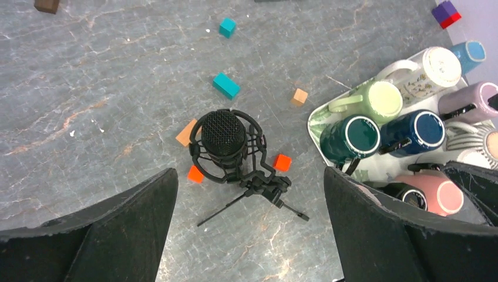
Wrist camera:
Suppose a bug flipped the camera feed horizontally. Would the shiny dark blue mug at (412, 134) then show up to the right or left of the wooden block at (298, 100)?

left

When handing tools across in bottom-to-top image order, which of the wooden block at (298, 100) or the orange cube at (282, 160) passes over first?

the orange cube

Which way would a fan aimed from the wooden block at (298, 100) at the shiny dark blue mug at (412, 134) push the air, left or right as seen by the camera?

right

